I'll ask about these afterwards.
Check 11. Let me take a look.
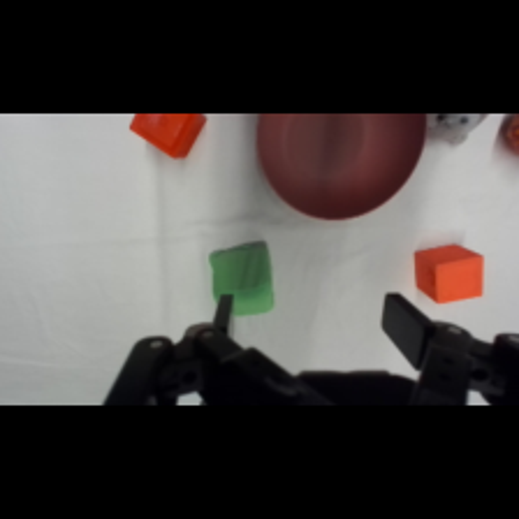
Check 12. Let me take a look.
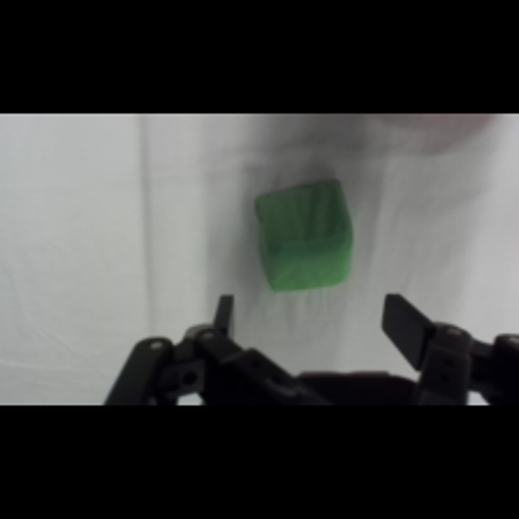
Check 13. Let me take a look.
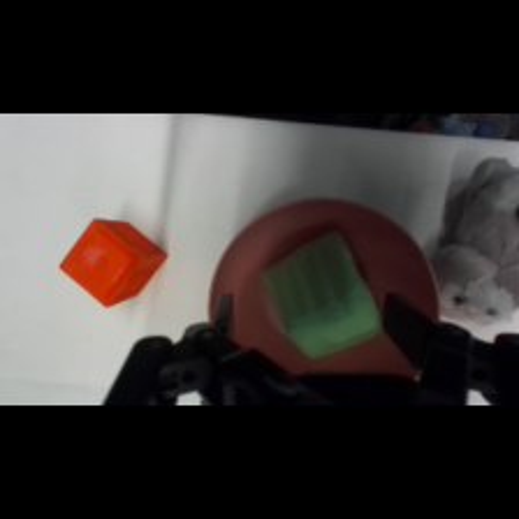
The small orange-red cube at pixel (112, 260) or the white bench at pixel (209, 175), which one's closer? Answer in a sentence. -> Pretty sure it's the small orange-red cube.
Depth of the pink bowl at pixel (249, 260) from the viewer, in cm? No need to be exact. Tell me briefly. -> About 25 cm.
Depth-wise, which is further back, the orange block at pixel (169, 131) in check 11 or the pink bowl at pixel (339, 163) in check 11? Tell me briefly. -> The pink bowl, I'd say.
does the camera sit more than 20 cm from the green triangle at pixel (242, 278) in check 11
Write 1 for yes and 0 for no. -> 1
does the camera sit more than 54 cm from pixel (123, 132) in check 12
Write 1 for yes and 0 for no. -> 0
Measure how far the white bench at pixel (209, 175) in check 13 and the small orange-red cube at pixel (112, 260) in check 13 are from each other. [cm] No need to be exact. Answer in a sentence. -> The distance is about 12 cm.
